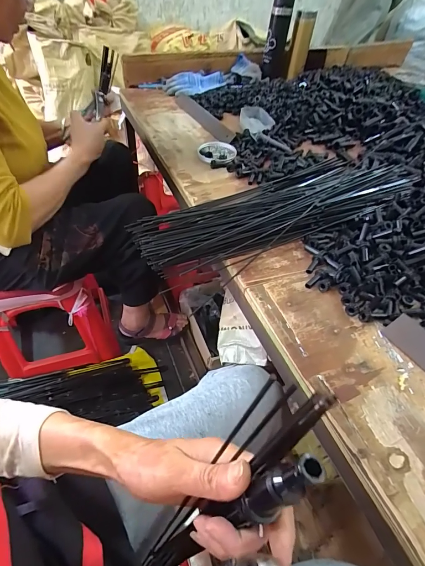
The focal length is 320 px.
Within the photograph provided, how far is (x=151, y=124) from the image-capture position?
34.77 inches

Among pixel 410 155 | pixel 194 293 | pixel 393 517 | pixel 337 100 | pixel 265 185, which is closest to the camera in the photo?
pixel 393 517

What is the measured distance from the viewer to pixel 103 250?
0.76m

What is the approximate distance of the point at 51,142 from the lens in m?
0.86

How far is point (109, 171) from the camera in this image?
1.09 m

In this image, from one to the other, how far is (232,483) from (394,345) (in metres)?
0.36

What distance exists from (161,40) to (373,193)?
188.4cm

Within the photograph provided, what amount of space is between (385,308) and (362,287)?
0.04 meters

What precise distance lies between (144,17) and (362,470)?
286.9 cm

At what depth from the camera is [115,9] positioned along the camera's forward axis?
5.632 ft

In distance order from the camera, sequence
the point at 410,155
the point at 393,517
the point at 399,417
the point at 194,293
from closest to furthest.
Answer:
the point at 393,517, the point at 399,417, the point at 410,155, the point at 194,293

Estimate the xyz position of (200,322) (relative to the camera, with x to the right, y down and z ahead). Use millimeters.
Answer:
(-50, 147, 1143)

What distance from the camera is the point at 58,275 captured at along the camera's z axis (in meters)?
0.73

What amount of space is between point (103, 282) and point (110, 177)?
0.41m

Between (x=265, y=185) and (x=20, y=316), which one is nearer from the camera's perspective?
(x=265, y=185)

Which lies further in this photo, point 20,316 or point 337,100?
point 20,316

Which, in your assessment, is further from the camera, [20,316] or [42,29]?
[42,29]

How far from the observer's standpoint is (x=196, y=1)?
85.28 inches

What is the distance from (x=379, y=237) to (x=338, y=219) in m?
0.08

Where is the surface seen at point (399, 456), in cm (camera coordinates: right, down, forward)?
(20.0, 18.8, 34.7)

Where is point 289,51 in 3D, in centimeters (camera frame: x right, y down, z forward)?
(24.0, -73.9, 110.5)

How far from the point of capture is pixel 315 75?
104.3 centimetres

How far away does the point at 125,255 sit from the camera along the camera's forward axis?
796 mm
